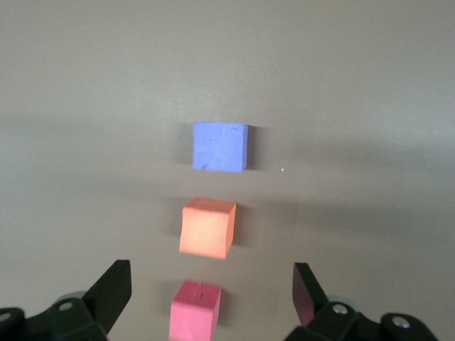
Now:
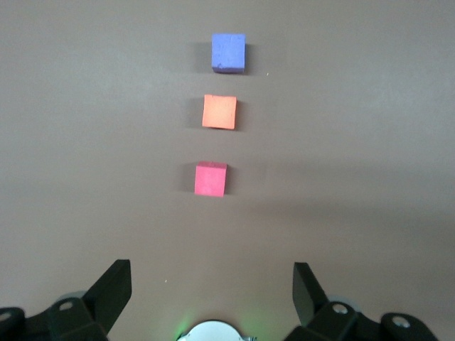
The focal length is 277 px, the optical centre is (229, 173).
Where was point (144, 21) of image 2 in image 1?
[112, 94]
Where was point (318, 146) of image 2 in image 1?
[358, 276]
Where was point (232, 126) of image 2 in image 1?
[222, 254]
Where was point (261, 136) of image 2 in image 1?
[272, 254]
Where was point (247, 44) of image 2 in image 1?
[251, 127]
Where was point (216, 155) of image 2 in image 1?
[207, 276]
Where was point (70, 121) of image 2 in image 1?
[23, 216]
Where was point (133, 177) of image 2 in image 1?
hidden
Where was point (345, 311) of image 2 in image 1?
on the gripper
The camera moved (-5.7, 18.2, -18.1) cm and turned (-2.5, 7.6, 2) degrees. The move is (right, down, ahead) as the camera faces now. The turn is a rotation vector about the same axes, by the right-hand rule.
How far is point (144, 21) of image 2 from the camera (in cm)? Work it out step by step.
In image 1: (112, 94)
Lens distortion: small
Corrected for the turn = (112, 94) rotated by (2.5, -7.6, -2) degrees = (61, 80)
Shift in x = 61 - 144 = -83 px
Pixels from centre = 61 - 229 = -168 px
Depth = (focal length × move right - pixels from centre × move ahead) / shift = (277 × (-5.7) - (-168) × (-18.1)) / (-83) = (-1578.9 - 3040.8) / (-83) = -4619.7 / (-83) = 55.7 cm
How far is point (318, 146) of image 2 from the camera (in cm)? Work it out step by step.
In image 1: (358, 276)
Lens distortion: small
Corrected for the turn = (358, 276) rotated by (2.5, -7.6, -2) degrees = (317, 254)
Shift in y = 254 - 146 = 108 px
Pixels from centre = 254 - 173 = 81 px
Depth = (focal length × move down - pixels from centre × move ahead) / shift = (277 × 18.2 - 81 × (-18.1)) / 108 = (5041.4 - (-1466.1)) / 108 = 6507.5 / 108 = 60.3 cm
